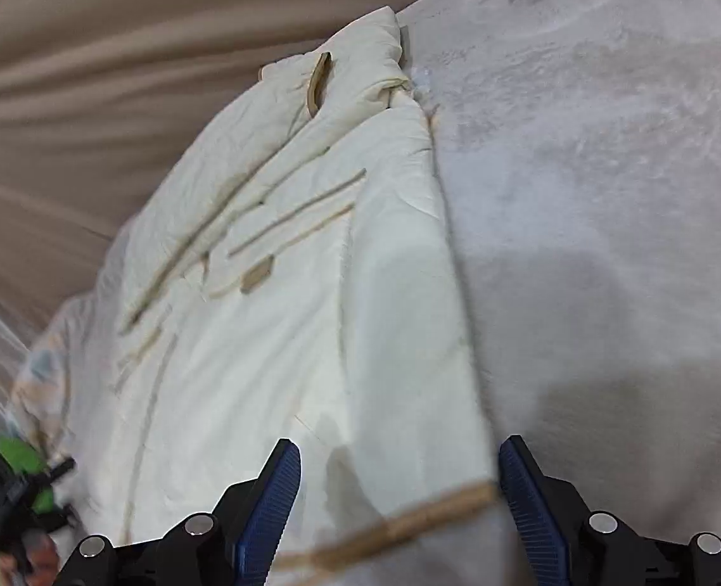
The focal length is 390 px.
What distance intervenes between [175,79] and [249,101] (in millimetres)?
208

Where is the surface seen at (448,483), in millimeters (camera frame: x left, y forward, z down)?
(-28, 116, 62)

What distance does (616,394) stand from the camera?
0.111 m

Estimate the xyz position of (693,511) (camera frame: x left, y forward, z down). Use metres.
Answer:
(-0.100, 0.071, 0.062)

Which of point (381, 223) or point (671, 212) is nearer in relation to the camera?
point (671, 212)

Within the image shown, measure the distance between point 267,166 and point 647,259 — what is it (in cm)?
33.4

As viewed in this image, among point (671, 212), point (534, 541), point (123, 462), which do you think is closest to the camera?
point (534, 541)

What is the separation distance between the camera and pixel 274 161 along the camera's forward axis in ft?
1.173

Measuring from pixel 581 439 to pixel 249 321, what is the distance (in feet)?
0.703

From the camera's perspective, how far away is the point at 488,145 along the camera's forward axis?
0.225 meters

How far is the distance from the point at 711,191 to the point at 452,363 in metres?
0.145

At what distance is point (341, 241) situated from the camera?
23.2 cm

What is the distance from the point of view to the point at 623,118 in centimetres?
17.0

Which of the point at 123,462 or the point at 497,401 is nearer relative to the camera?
the point at 497,401

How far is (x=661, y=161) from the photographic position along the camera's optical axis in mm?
143

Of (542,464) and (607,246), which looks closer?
(542,464)

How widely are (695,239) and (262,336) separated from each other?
23.5 cm

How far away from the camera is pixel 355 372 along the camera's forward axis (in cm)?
16.7

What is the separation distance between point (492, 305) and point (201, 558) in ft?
0.485

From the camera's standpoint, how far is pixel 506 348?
0.151m

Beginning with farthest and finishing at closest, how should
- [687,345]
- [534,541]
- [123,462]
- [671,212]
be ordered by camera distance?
1. [123,462]
2. [671,212]
3. [687,345]
4. [534,541]

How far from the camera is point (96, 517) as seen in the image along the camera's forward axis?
12.20 inches

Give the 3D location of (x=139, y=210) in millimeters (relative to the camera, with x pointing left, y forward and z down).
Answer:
(464, 719, -188)
